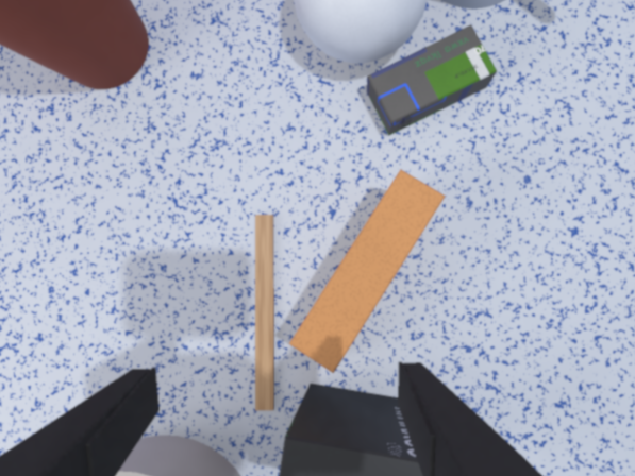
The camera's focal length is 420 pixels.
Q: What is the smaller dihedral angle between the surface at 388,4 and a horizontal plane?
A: 50 degrees
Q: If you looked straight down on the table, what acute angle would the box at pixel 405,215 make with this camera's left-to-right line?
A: 57 degrees
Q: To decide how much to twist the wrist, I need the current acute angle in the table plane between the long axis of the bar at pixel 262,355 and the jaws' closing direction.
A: 90 degrees
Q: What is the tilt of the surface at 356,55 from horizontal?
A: 84 degrees
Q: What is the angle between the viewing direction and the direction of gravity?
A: 8 degrees
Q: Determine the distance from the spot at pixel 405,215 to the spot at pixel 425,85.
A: 8 cm
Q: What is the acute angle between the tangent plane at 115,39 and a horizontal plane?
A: 82 degrees
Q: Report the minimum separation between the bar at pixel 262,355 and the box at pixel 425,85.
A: 8 cm
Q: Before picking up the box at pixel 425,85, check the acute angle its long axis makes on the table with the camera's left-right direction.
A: 26 degrees
